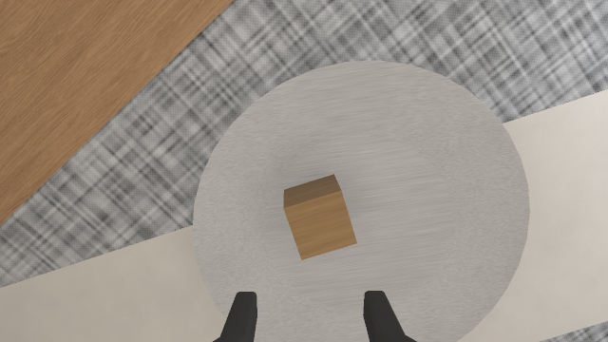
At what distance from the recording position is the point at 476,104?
0.903 ft

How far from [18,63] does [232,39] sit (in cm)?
88.3

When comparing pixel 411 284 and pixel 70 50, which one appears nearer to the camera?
pixel 411 284

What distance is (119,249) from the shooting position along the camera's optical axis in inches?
12.25

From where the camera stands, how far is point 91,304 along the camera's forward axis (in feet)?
1.060

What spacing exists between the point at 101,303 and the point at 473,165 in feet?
1.063

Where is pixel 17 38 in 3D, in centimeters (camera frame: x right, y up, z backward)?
(-65.5, 30.3, -87.6)

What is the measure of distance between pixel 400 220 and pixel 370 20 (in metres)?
0.156

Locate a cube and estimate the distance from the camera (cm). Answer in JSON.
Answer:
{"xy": [318, 217], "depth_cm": 26.3}

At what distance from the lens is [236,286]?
31.0 centimetres

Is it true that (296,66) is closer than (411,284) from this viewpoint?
Yes

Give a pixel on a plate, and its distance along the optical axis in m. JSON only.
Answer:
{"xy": [400, 198], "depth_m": 0.306}

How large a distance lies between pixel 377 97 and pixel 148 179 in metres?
0.185

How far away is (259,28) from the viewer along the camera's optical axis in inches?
10.72

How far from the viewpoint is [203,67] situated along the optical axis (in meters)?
0.278

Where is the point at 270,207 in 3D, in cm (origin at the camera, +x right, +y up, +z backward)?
(-2.7, -2.9, -30.3)

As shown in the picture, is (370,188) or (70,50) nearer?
(370,188)

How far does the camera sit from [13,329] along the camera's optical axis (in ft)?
1.069

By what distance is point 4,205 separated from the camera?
97.7 cm
